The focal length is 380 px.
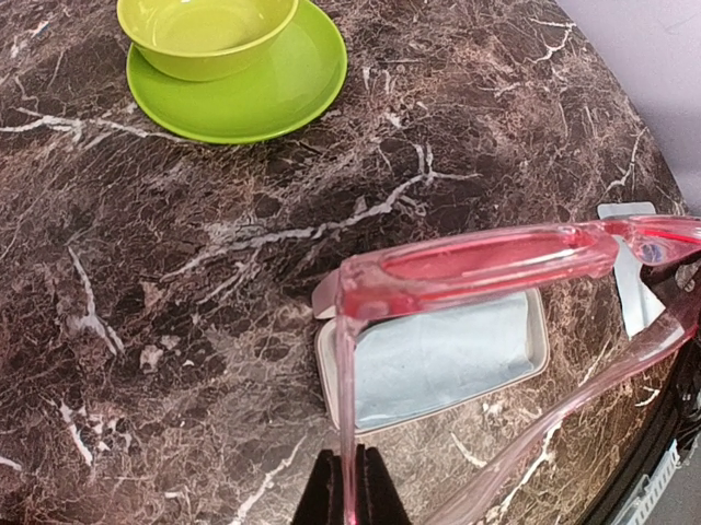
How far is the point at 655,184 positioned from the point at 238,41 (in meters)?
0.490

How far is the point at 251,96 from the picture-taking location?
0.226 m

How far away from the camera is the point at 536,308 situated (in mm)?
243

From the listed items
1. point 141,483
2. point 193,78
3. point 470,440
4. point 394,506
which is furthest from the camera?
point 470,440

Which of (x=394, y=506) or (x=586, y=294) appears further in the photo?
(x=586, y=294)

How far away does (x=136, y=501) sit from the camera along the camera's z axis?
0.547ft

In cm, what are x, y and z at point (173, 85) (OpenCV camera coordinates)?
(-10.9, -11.6, 21.0)

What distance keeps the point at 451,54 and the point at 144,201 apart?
0.277 m

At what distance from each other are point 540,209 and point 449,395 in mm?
173

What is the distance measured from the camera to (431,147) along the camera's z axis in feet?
0.855

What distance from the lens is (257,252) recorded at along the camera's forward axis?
0.704 ft

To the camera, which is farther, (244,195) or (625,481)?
(625,481)

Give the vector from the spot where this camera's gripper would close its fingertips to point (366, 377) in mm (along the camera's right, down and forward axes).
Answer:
(12, 12, 119)

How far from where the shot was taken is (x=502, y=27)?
32.2 cm

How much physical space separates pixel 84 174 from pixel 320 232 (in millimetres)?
156

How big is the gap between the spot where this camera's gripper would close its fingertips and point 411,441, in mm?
143

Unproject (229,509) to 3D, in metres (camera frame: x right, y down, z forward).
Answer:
(-0.065, 0.143, 0.181)

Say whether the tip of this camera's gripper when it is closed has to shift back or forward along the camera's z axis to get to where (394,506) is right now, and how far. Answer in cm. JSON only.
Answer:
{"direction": "back", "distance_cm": 2.9}

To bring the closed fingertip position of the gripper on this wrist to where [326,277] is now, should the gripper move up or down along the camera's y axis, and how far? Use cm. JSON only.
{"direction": "up", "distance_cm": 4.6}

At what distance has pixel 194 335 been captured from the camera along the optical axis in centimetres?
19.7

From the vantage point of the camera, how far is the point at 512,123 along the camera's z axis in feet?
0.954

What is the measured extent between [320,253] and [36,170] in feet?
0.651

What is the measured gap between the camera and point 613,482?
0.256m

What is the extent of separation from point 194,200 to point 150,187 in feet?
0.097

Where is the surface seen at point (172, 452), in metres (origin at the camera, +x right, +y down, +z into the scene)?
(-0.095, 0.107, 0.180)

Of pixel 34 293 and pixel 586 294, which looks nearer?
pixel 34 293

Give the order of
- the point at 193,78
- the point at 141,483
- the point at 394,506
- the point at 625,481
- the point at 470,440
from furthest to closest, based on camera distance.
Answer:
the point at 625,481, the point at 470,440, the point at 193,78, the point at 141,483, the point at 394,506
